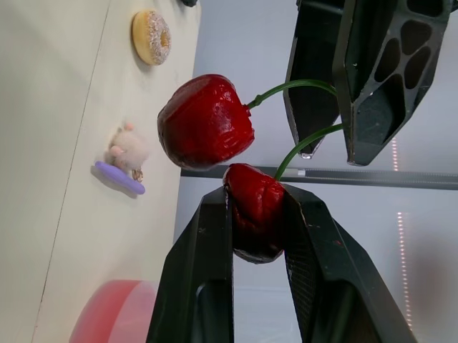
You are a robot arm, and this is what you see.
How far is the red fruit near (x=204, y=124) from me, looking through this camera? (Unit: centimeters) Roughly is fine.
8

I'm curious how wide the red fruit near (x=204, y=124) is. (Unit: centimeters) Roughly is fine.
3

